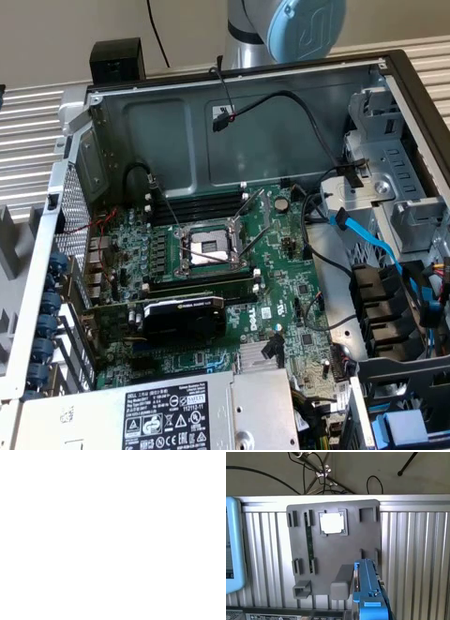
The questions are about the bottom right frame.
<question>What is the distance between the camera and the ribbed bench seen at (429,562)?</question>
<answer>40.3 cm</answer>
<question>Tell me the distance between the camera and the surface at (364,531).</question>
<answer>41.2 cm</answer>
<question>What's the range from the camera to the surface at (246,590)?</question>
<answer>48.1 cm</answer>
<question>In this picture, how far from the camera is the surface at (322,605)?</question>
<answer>45.5 cm</answer>
